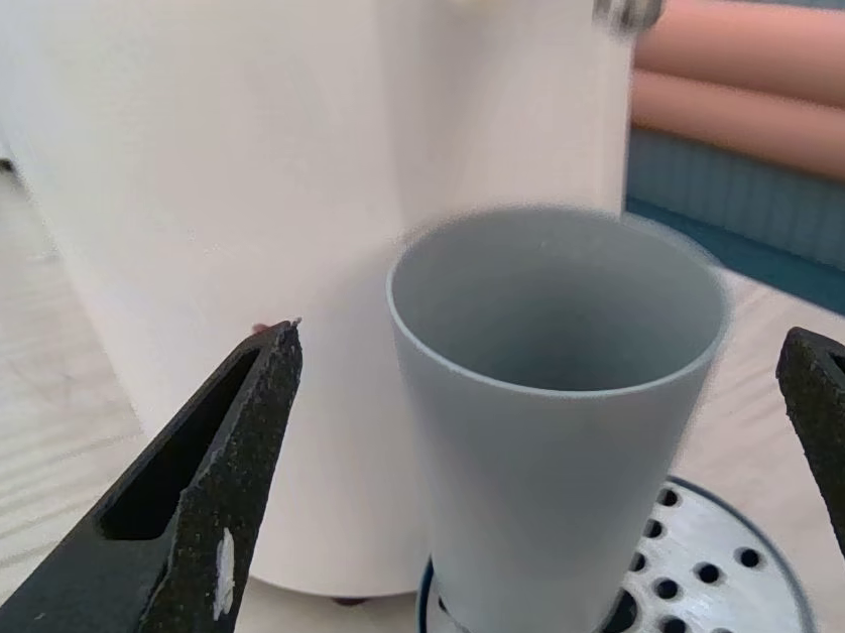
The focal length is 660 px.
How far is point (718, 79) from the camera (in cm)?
103.4
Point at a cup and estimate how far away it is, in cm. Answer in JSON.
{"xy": [561, 300], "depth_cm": 19.7}
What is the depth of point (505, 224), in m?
0.18
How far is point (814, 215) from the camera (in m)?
1.10
